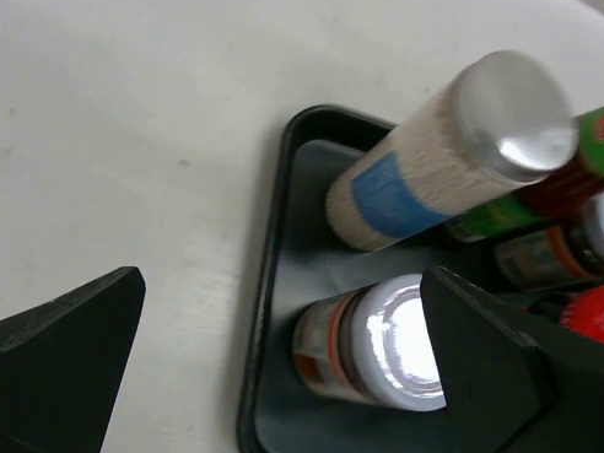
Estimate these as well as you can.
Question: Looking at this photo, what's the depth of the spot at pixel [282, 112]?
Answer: 0.336 m, roughly.

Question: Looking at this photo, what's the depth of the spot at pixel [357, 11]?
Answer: 0.388 m, roughly.

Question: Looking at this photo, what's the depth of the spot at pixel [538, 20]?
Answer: 0.474 m, roughly.

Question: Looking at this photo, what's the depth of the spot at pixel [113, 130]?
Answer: 0.289 m, roughly.

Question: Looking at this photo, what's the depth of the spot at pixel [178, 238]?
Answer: 0.286 m, roughly.

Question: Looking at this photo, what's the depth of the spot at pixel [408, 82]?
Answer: 0.387 m, roughly.

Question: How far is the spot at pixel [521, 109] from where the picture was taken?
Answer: About 0.205 m from the camera.

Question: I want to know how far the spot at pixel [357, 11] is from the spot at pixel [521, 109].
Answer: Around 0.227 m.

